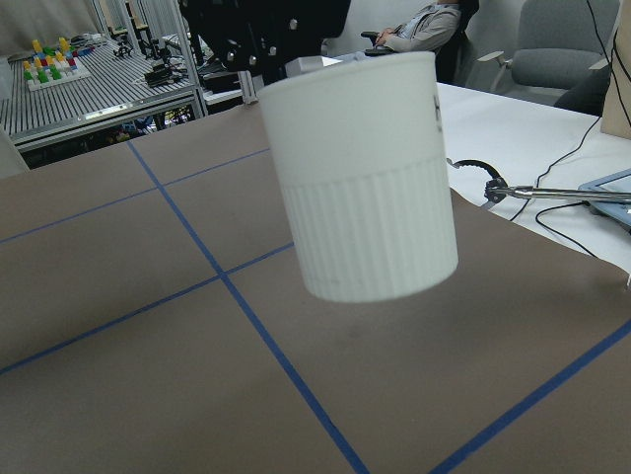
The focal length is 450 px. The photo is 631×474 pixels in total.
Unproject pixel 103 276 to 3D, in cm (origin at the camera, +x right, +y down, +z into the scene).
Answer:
(-33.8, 6.6, 72.2)

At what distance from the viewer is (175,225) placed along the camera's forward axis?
2.715 ft

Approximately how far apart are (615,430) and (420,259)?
0.331 m

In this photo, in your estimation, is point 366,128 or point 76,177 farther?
point 76,177

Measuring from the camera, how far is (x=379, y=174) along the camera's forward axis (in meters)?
0.187

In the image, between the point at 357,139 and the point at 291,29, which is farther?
the point at 291,29

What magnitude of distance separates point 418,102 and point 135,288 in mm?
599

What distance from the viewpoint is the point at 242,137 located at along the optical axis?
1.173 metres

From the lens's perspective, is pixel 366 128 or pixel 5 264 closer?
pixel 366 128

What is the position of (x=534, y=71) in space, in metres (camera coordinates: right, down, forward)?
(1.106, -0.826, 2.294)

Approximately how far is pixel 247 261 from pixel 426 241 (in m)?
0.525

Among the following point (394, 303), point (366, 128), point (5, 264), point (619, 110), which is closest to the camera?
point (366, 128)

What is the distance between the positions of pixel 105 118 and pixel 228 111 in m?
0.695

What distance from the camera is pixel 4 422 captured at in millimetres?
503

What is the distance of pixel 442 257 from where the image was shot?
20.4 cm

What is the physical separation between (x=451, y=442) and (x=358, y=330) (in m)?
0.168

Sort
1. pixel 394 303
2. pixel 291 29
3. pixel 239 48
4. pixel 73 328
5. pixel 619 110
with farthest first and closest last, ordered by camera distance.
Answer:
pixel 619 110, pixel 73 328, pixel 394 303, pixel 239 48, pixel 291 29

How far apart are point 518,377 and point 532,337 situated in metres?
0.060

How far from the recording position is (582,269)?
56.8cm

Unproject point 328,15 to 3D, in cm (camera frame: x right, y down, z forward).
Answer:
(0.6, -10.8, 22.4)

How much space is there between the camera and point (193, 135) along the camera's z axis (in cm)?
124.2

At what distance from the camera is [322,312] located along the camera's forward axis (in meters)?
0.575

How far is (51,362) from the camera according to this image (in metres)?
0.572
